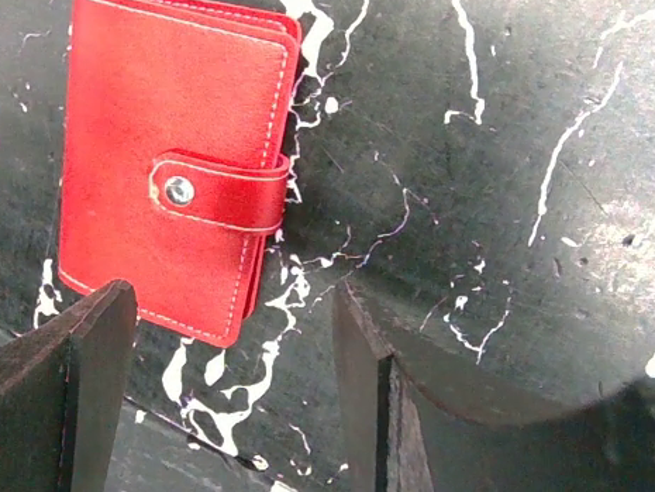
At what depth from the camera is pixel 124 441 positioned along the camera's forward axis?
0.866 ft

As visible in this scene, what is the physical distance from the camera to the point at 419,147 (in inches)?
7.28

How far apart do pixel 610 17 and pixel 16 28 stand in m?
0.191

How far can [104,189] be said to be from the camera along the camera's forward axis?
0.195 meters

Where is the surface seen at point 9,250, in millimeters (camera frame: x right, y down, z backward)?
(-133, 2, -243)

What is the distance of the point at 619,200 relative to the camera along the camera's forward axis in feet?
0.577

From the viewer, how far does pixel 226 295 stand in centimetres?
19.8

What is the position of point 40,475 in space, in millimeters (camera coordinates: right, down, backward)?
(-39, 31, -81)

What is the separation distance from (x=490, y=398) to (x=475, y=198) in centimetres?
11.3

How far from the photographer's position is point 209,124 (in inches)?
6.96

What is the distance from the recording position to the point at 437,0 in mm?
170

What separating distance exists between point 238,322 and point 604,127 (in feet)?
0.402

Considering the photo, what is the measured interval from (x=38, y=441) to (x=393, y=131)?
135 millimetres

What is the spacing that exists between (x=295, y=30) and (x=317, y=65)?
0.013m

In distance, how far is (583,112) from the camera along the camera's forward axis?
0.559ft

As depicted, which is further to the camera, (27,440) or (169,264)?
(169,264)

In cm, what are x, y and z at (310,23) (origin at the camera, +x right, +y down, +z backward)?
(-0.5, -6.7, -18.0)

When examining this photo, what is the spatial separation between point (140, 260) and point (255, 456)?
0.095m

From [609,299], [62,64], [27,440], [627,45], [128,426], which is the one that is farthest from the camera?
[128,426]

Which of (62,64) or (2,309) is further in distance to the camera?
(2,309)

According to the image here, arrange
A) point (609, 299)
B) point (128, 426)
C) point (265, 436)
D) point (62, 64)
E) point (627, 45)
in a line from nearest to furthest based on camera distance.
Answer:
1. point (627, 45)
2. point (609, 299)
3. point (62, 64)
4. point (265, 436)
5. point (128, 426)

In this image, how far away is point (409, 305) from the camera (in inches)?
7.99

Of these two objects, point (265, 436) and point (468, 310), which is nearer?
point (468, 310)
